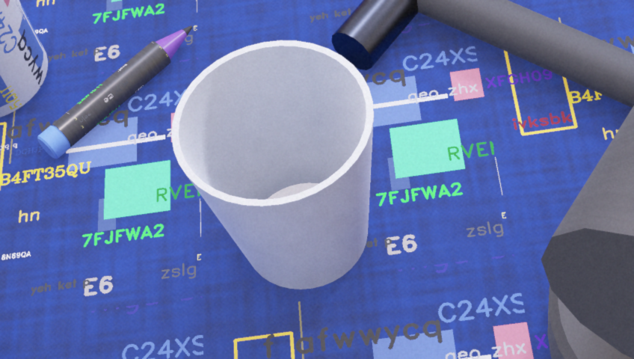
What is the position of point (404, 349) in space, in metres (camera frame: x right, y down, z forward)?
(0.040, 0.078, 0.555)

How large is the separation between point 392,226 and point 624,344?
157 millimetres

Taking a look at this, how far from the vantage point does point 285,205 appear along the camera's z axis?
496mm

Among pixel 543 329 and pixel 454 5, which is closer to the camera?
pixel 543 329

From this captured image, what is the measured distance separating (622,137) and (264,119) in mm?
188

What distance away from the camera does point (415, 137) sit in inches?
24.39

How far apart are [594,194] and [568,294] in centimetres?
4.9

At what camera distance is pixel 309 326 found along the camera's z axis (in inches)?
22.37

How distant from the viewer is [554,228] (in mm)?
578

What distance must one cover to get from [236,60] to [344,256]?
104mm

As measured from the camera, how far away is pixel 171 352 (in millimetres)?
571

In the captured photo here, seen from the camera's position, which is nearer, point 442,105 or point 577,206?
point 577,206

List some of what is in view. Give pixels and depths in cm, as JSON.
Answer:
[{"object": "cup", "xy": [281, 149], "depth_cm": 59.0}]

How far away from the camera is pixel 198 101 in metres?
0.539

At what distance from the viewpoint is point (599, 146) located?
600 millimetres

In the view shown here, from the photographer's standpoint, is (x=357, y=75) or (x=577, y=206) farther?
(x=357, y=75)

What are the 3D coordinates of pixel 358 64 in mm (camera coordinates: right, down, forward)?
(22, -61, 646)

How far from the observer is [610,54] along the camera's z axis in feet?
1.965
